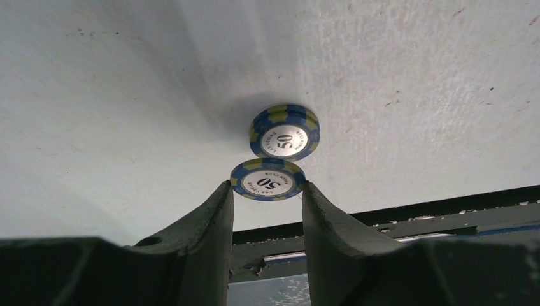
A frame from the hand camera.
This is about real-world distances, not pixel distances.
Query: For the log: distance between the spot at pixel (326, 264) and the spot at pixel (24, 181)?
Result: 0.204 metres
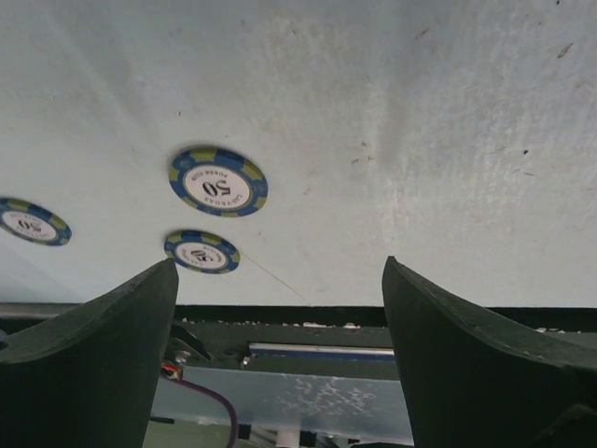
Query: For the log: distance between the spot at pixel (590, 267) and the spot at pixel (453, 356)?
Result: 0.135 metres
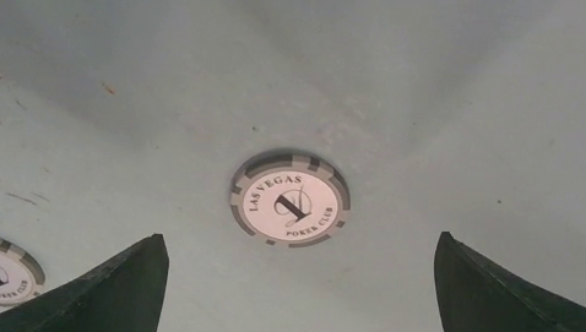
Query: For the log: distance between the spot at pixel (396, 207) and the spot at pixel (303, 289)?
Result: 0.055 metres
